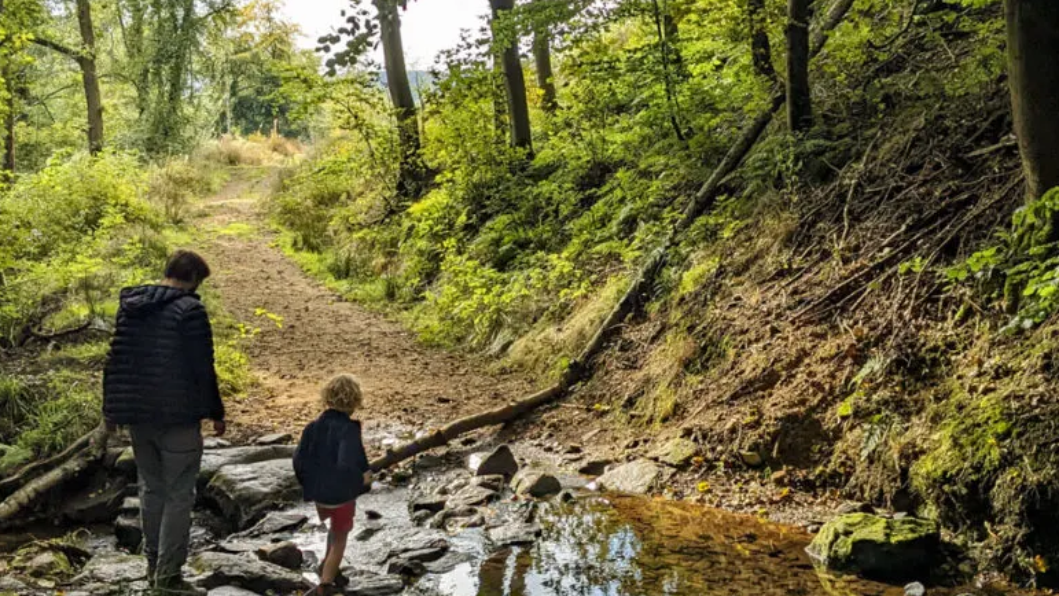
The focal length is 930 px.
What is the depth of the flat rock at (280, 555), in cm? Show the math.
Opposite edges: (257, 550), (302, 565)
Real span ≈ 35.2 cm
Apparent span = √((302 − 257)² + (565 − 550)²) = 47 px
Distance from the camera = focal length × real span ÷ apparent span = 930 × 35.2 ÷ 47 = 696.5 cm
